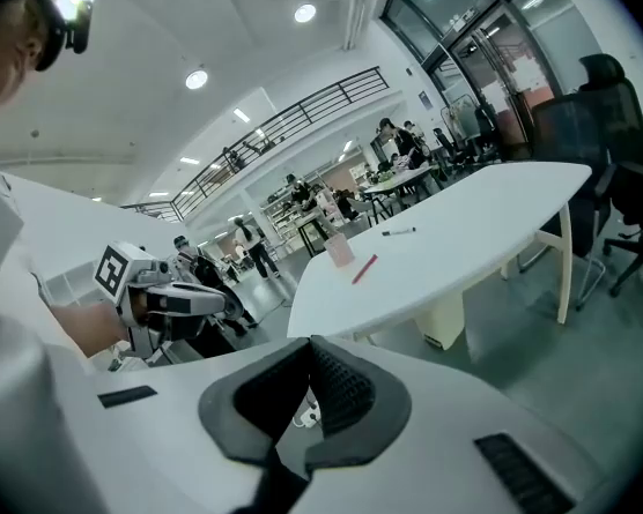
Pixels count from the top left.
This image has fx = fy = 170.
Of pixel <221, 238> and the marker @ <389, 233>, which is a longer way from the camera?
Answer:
pixel <221, 238>
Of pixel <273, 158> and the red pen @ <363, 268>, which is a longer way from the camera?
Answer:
pixel <273, 158>
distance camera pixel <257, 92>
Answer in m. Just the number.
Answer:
3.83
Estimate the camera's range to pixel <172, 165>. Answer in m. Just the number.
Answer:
4.44
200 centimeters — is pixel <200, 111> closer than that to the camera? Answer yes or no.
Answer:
no
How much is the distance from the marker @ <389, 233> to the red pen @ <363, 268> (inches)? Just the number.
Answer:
9
